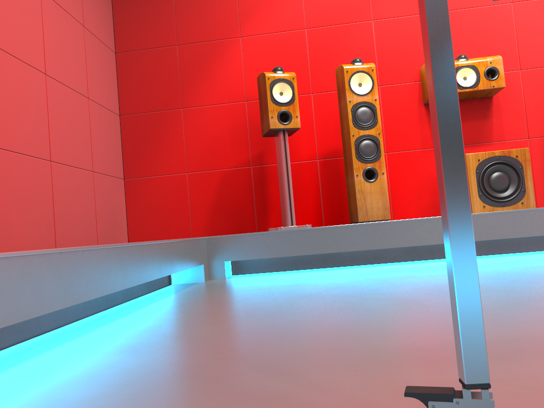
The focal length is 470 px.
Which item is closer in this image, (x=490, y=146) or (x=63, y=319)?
(x=63, y=319)

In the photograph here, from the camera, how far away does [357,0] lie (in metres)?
3.53

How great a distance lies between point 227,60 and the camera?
11.8 feet

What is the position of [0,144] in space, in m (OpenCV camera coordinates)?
(-1.29, -0.28, 2.24)

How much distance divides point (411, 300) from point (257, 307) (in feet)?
1.62

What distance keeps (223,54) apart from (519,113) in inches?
87.1

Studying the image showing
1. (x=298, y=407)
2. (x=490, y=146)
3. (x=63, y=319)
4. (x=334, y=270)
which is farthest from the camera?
(x=490, y=146)

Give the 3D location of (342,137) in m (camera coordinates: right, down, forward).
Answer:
(0.47, -0.44, 3.13)

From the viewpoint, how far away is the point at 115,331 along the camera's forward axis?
136cm

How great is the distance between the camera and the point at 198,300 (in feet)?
6.19

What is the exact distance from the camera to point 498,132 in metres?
3.38

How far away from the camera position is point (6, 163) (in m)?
2.27

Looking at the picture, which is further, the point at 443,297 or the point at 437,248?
the point at 437,248

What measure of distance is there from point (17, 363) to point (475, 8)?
362cm

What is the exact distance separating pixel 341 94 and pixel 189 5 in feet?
4.93

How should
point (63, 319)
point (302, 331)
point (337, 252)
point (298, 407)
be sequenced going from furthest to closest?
1. point (337, 252)
2. point (63, 319)
3. point (302, 331)
4. point (298, 407)

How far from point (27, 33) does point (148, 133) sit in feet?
3.99

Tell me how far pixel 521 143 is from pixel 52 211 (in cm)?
313

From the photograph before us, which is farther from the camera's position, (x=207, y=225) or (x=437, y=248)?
(x=207, y=225)

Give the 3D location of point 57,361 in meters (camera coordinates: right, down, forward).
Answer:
(-0.48, 0.35, 1.06)

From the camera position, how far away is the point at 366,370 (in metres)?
0.80

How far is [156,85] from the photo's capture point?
365 centimetres

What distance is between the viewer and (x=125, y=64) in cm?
369
